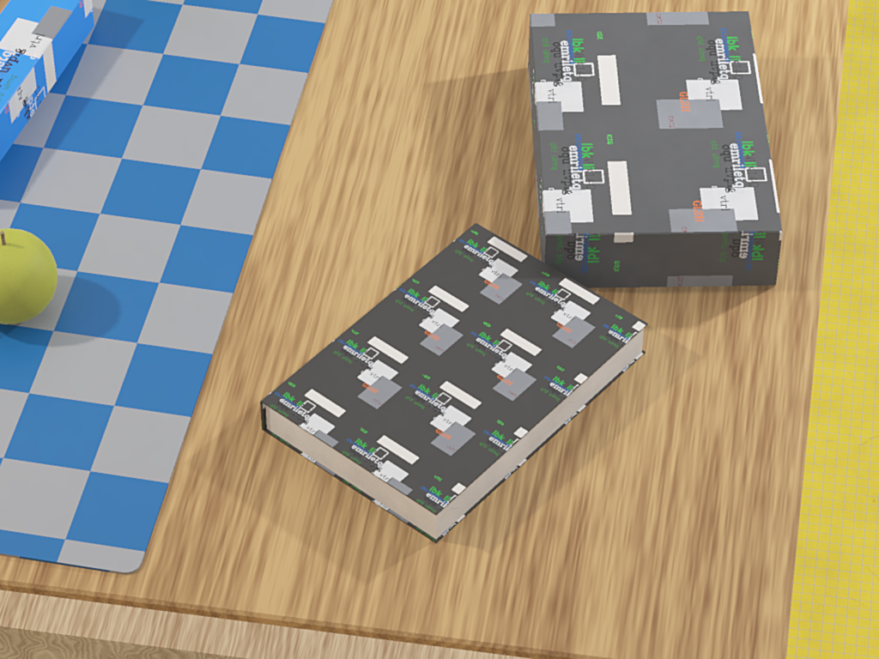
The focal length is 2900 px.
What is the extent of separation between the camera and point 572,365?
175.9 centimetres

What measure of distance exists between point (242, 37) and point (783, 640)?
0.62m

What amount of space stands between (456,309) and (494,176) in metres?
0.15

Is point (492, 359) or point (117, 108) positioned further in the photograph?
point (117, 108)

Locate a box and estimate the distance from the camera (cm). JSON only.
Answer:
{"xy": [652, 150], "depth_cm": 186.0}

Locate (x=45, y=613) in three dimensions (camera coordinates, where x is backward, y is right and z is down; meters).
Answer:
(-1.297, -0.176, 0.127)

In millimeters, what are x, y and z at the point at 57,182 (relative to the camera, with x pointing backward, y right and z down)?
(-1904, -251, -96)

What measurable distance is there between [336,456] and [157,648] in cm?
44.4

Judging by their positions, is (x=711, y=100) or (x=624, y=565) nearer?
(x=624, y=565)

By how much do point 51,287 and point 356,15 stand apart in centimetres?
35.2

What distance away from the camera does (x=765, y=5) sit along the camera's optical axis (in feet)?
6.68

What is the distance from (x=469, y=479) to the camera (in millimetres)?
1695

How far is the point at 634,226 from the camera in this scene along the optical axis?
181.1 cm

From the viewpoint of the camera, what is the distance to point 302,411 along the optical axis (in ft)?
5.68

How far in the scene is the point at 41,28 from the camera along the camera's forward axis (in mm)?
1955

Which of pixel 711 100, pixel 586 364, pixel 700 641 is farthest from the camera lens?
pixel 711 100

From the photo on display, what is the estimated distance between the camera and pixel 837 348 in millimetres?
2692

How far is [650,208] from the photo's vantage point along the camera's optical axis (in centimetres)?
182.2
